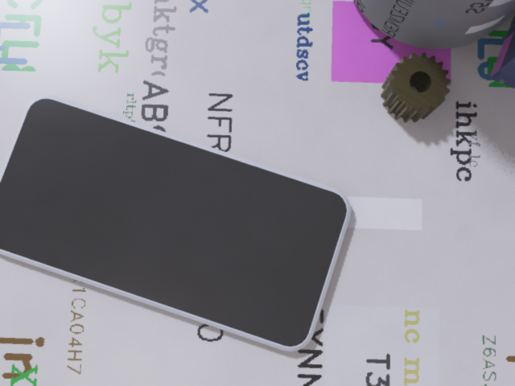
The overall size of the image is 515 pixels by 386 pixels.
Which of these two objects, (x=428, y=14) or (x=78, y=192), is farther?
(x=78, y=192)

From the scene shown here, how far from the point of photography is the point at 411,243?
26.8 centimetres

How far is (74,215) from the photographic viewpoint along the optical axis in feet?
0.858

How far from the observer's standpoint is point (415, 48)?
0.913 feet

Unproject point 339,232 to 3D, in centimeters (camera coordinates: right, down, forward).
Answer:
(3.3, 1.6, 26.0)

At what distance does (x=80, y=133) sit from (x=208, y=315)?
0.092 meters

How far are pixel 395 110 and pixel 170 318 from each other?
129 millimetres

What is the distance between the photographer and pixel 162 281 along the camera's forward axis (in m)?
0.258

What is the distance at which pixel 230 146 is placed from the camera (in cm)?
27.3

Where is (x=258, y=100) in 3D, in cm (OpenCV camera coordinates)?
(0.1, -4.0, 27.6)

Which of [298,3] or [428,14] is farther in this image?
[298,3]

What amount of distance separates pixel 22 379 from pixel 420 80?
0.674 feet

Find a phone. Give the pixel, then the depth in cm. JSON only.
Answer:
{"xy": [170, 222], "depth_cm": 26.1}

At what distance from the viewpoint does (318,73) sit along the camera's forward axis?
27.7 centimetres

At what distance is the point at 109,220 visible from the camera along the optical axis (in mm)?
261

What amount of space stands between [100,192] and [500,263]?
0.169 meters

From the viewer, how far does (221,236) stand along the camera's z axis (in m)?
0.260
